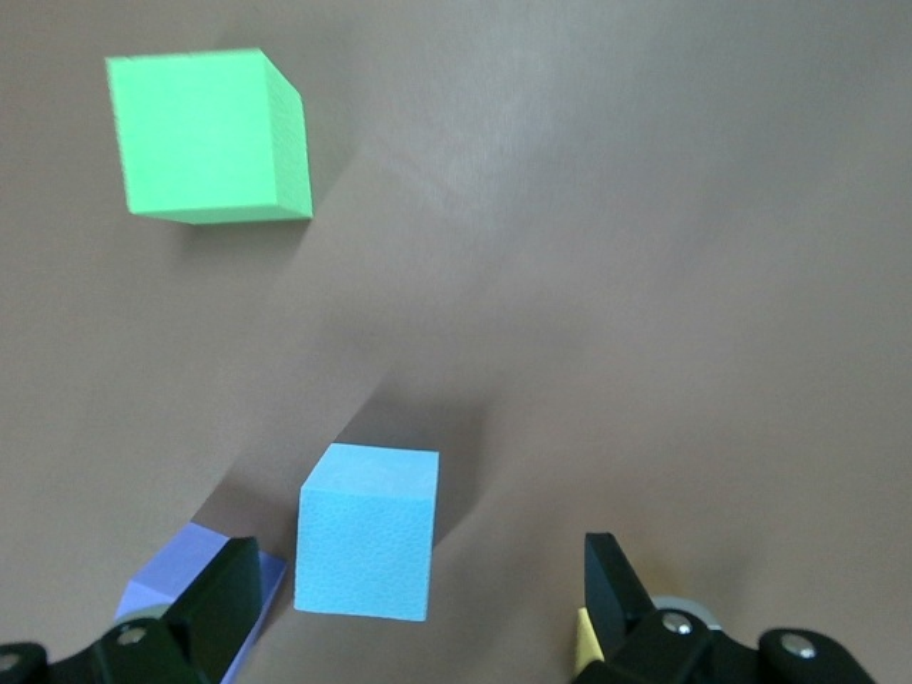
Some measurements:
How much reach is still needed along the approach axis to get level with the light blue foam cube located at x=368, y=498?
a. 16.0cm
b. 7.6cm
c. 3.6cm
b
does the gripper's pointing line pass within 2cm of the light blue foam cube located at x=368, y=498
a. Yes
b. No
b
